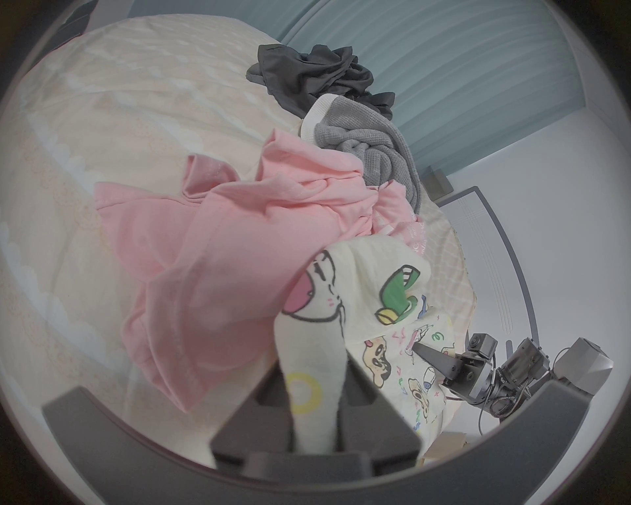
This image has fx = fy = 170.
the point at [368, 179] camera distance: 177 mm
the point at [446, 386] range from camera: 140 mm
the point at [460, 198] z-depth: 1115 mm
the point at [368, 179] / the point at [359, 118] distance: 103 mm
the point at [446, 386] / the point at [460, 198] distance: 1561 mm
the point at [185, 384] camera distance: 62 mm
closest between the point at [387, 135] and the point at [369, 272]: the point at [369, 272]
